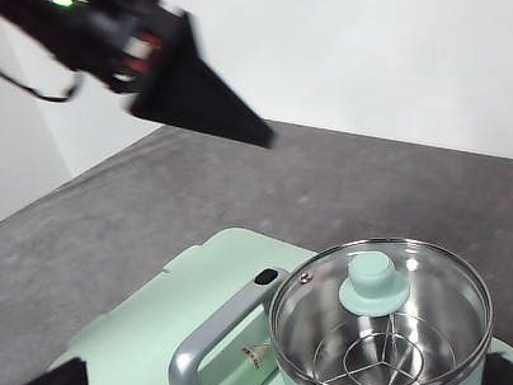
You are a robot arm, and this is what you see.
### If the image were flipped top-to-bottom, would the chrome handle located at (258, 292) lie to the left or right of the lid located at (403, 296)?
Left

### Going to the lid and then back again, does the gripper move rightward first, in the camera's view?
Yes

